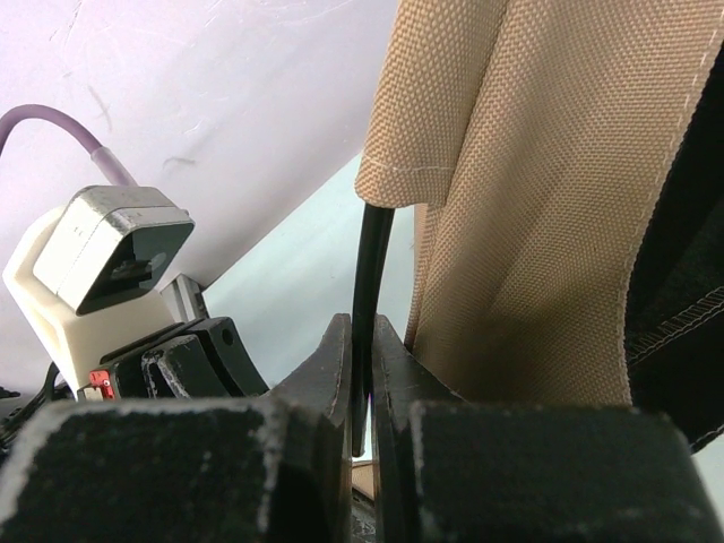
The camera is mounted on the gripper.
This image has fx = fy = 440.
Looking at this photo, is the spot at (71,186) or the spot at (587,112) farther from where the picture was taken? the spot at (71,186)
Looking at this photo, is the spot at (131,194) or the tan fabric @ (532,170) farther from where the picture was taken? the spot at (131,194)
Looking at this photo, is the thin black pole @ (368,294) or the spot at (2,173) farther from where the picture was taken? the spot at (2,173)
